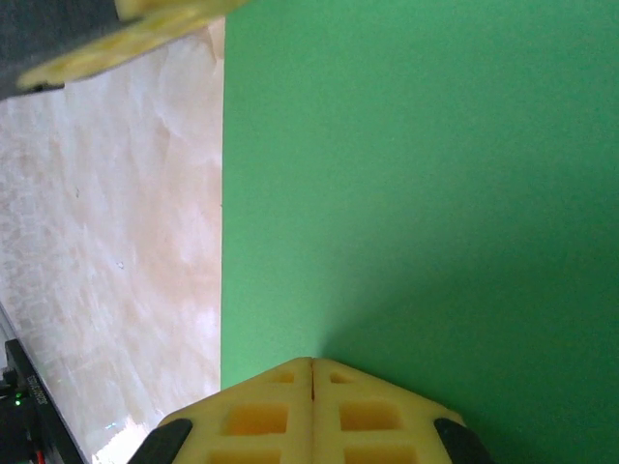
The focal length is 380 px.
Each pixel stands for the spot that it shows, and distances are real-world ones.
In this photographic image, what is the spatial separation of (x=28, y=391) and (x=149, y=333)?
0.895ft

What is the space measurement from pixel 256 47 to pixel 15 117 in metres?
0.263

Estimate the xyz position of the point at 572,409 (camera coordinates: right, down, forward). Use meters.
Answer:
(0.041, 0.027, 0.059)

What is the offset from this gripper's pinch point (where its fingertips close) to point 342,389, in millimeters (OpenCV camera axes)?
(6, -5, -19)

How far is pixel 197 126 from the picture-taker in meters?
0.116

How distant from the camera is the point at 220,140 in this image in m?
0.109

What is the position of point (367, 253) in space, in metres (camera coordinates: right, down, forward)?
(0.012, 0.004, 0.080)

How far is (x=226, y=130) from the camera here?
106mm

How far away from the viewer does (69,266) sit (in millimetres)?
229

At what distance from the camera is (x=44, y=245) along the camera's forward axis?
262 millimetres

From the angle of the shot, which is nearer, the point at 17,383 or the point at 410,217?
the point at 410,217

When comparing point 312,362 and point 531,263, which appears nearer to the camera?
point 531,263

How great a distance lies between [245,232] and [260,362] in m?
0.038

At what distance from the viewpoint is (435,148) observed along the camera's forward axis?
0.220ft

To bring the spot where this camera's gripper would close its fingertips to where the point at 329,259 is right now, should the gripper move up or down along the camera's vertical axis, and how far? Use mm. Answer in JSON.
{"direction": "up", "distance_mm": 30}

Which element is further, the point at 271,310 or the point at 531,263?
the point at 271,310

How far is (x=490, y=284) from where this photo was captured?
0.063m

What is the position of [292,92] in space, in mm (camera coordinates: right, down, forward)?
(-4, -33, 88)

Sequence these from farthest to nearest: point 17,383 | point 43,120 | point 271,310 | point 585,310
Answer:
1. point 17,383
2. point 43,120
3. point 271,310
4. point 585,310

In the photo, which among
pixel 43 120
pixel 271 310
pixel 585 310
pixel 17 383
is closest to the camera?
pixel 585 310

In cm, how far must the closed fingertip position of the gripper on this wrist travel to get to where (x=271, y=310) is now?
2.2

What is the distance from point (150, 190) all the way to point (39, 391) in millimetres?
308

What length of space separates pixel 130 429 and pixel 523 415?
0.199 meters

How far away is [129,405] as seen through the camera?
0.633 ft

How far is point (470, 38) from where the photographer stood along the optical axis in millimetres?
61

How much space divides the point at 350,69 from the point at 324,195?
0.027 metres

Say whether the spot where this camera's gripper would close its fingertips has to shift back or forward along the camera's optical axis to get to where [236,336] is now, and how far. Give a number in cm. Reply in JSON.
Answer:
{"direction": "forward", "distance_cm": 2.4}
